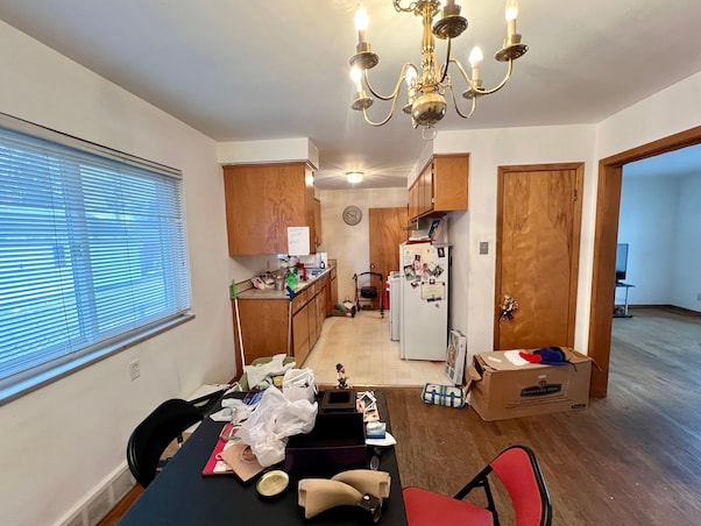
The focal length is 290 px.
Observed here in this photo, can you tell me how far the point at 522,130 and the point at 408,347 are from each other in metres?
2.46

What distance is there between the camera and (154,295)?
2.11m

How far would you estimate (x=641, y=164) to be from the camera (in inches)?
164

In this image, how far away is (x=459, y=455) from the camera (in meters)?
1.95

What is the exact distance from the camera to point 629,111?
2.19m

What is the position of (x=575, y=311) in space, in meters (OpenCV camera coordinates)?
(2.10, 0.45, 2.65)

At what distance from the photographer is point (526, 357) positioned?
2.42 meters

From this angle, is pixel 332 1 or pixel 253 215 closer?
pixel 332 1

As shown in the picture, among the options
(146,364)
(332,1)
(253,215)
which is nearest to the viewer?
(332,1)

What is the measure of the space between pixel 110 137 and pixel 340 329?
3618 millimetres

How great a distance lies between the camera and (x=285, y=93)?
191 centimetres

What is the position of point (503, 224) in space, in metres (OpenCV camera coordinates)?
(1.40, -0.35, 2.63)

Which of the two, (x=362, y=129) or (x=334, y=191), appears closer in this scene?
(x=362, y=129)

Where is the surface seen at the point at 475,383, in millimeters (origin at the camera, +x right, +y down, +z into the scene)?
(1089, 1048, 2470)

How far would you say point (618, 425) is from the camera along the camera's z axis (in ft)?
7.16

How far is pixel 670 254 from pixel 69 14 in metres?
8.00

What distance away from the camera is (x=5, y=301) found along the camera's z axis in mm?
1270

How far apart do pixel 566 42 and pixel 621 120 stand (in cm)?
136

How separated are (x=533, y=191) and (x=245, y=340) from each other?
3.16 metres

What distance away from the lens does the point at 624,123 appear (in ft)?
7.34

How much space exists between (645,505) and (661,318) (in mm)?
4639

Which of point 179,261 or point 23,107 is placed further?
point 179,261

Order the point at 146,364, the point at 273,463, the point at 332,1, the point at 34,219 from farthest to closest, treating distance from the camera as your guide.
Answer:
the point at 146,364
the point at 34,219
the point at 332,1
the point at 273,463
